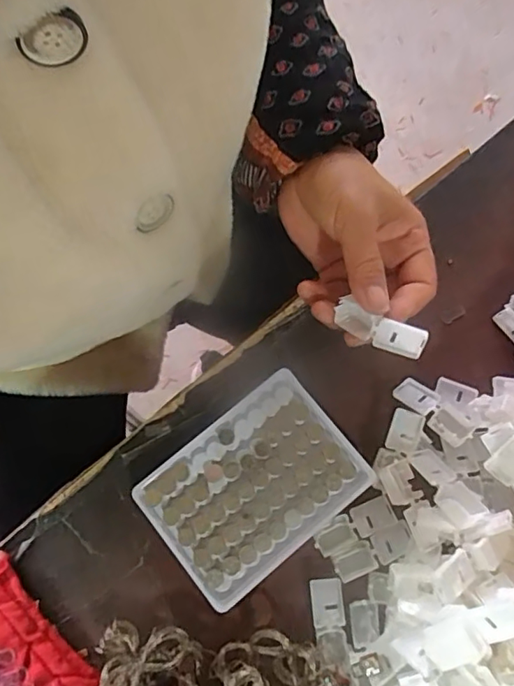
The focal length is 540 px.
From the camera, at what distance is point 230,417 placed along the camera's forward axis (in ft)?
1.185

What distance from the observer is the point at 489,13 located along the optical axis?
1.313 metres

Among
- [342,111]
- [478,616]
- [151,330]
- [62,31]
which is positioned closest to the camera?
[62,31]

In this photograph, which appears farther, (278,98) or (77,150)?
(278,98)

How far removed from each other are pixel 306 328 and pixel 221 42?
19.2cm

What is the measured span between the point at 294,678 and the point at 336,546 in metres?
0.080

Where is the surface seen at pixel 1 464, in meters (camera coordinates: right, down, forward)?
(-0.226, 0.107, 0.476)

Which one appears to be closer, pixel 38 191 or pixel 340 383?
pixel 38 191

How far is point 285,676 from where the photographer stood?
333 millimetres

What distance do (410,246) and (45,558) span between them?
1.001 ft

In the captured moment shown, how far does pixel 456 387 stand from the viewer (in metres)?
0.371

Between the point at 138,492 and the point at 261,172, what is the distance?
0.223m

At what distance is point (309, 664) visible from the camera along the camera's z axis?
320 mm

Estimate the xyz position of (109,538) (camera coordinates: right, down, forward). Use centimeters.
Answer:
(-9.7, 12.8, 35.4)

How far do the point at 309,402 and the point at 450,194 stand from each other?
0.648 feet

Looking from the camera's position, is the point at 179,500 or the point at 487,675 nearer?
the point at 487,675

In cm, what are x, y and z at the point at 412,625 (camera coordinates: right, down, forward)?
(8.5, 15.5, 29.5)

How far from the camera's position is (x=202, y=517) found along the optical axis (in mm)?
339

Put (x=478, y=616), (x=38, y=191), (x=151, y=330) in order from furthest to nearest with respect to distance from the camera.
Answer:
(x=151, y=330), (x=478, y=616), (x=38, y=191)

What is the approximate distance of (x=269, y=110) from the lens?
13.45 inches

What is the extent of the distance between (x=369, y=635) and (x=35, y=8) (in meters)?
0.369

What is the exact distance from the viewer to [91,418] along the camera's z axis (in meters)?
0.517

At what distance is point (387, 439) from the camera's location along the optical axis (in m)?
0.355
